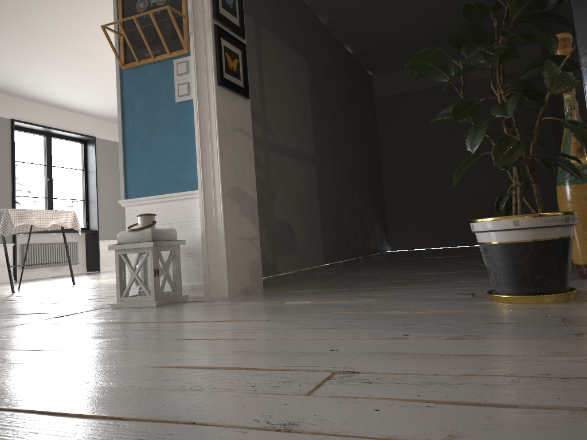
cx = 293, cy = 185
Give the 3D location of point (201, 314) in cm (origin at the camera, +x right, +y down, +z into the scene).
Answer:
(-38, 53, 209)

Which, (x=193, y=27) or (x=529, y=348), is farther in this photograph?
(x=193, y=27)

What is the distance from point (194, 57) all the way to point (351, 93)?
4.66 m

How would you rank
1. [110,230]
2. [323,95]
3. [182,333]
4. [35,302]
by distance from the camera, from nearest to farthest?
[182,333] → [35,302] → [323,95] → [110,230]

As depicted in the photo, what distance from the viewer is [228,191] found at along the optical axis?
2836 mm

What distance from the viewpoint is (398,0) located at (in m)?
5.97

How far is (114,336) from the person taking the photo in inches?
66.9

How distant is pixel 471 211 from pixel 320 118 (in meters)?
3.44

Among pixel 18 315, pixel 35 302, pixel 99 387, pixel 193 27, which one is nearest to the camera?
pixel 99 387

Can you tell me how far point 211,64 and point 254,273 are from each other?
1238 mm

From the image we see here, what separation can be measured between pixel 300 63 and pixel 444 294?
3.83m

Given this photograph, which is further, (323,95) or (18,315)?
(323,95)

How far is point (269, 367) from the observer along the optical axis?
1079 millimetres

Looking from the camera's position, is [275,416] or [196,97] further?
[196,97]

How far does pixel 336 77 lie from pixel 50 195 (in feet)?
18.7

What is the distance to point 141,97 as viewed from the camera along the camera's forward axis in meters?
3.07

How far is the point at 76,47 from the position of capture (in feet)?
21.6

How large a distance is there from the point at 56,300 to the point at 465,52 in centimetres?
304

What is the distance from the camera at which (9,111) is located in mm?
8270

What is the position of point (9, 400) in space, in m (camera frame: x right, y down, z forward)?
(-0.54, 0.41, 0.97)

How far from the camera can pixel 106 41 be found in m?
6.48

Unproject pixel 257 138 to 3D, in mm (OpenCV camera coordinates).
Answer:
(-306, -396, 4268)

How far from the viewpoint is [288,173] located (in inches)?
189
